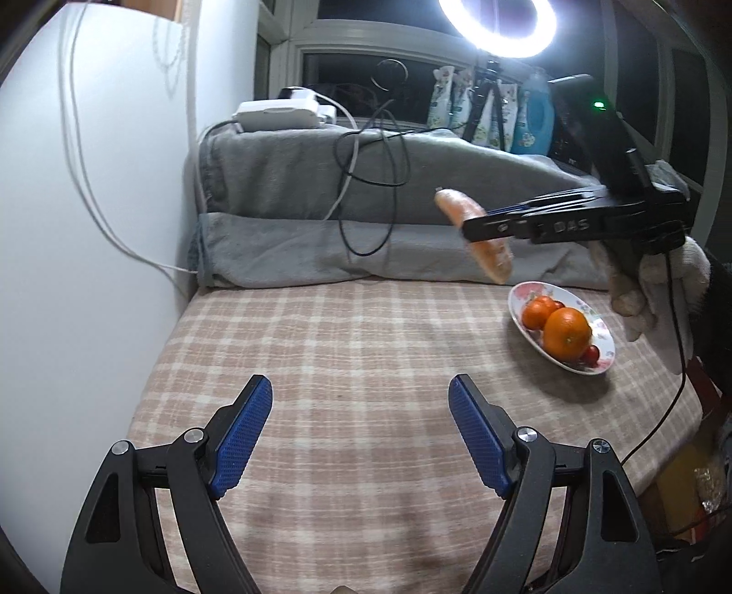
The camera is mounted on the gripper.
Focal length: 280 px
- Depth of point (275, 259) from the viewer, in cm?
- Around 36.7 centimetres.
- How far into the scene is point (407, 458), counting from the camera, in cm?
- Around 19.9 centimetres.
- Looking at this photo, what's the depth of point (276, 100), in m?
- Around 0.320 metres.
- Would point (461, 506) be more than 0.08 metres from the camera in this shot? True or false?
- True.
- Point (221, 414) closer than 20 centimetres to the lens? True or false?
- True.
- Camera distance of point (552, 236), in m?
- Around 0.128 metres.
